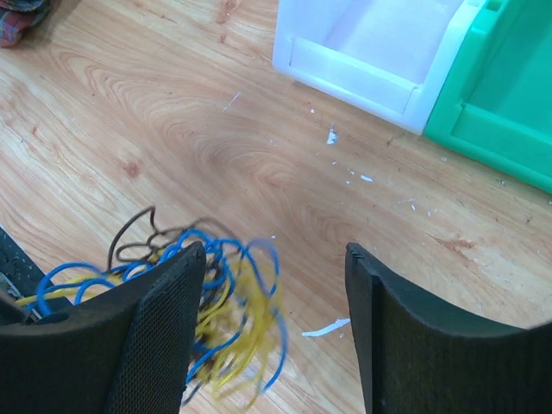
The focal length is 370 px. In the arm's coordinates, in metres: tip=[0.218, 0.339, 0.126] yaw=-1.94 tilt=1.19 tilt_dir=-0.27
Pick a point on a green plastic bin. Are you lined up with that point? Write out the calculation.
Green plastic bin: at (546, 109)
Going straight down, the gripper lands at: (323, 283)
Error right in the picture ≈ 0.153 m
Error up in the picture ≈ 0.109 m
Picture right, in the arm's axes = (cos(yaw), sin(yaw)) = (cos(-1.94), sin(-1.94)) = (-0.361, -0.933)
Picture up, in the arm's axes = (-sin(yaw), cos(yaw)) = (0.933, -0.361)
Move = error right × picture right + error up × picture up = 0.153 × (-0.361, -0.933) + 0.109 × (0.933, -0.361) = (0.046, -0.182) m
Target = tip + move = (0.218, 0.339) + (0.046, -0.182) = (0.264, 0.157) m
Length of the move = √(0.046² + (-0.182)²) = 0.188 m
Lined up (within 0.02 m)? 0.188 ≥ 0.02, so no
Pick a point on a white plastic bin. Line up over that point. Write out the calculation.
White plastic bin: at (368, 49)
Going straight down, the gripper lands at: (323, 283)
Error right in the picture ≈ 0.041 m
Error up in the picture ≈ 0.179 m
Picture right, in the arm's axes = (cos(yaw), sin(yaw)) = (cos(-1.94), sin(-1.94)) = (-0.361, -0.933)
Picture up, in the arm's axes = (-sin(yaw), cos(yaw)) = (0.933, -0.361)
Move = error right × picture right + error up × picture up = 0.041 × (-0.361, -0.933) + 0.179 × (0.933, -0.361) = (0.152, -0.103) m
Target = tip + move = (0.218, 0.339) + (0.152, -0.103) = (0.370, 0.236) m
Length of the move = √(0.152² + (-0.103)²) = 0.184 m
Lined up to begin with (within 0.02 m)? 0.184 ≥ 0.02, so no
